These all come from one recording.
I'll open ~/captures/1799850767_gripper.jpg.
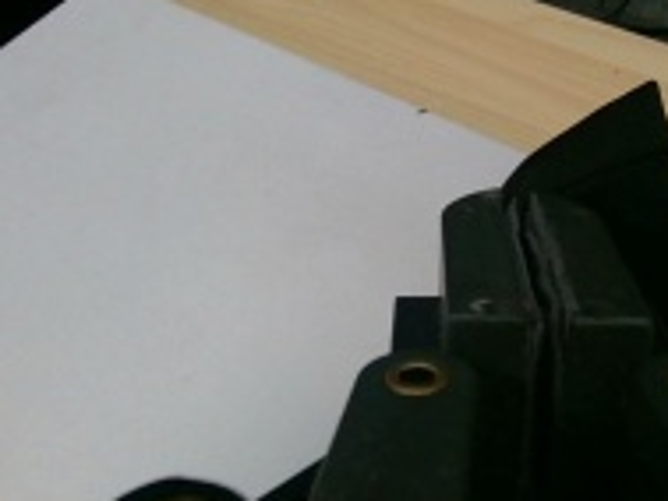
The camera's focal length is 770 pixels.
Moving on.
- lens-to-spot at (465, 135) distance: 0.28 metres.
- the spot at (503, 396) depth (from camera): 0.08 metres.
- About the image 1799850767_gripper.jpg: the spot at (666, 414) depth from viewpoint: 0.06 metres.
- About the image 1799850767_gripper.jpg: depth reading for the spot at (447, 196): 0.26 metres.
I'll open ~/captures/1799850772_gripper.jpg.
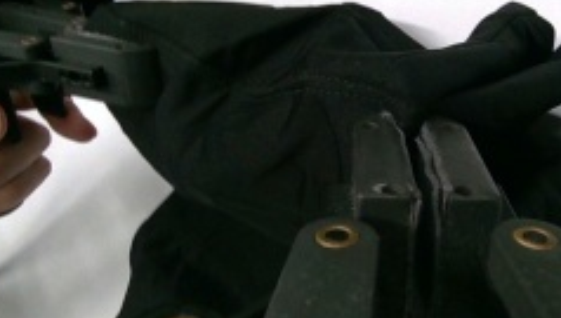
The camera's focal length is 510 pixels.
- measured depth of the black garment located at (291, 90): 0.17 metres.
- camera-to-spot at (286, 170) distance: 0.17 metres.
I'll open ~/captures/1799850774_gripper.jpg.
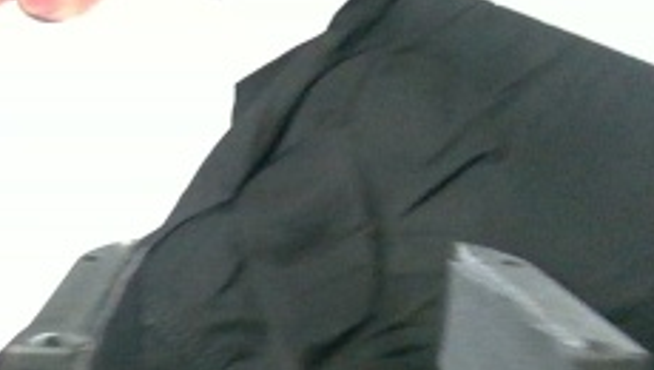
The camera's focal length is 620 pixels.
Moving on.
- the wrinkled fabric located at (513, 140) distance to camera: 0.18 metres.
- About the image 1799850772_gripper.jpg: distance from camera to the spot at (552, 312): 0.05 metres.
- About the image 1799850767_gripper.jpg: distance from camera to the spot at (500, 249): 0.09 metres.
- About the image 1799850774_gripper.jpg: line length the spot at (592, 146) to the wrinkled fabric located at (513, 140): 0.02 metres.
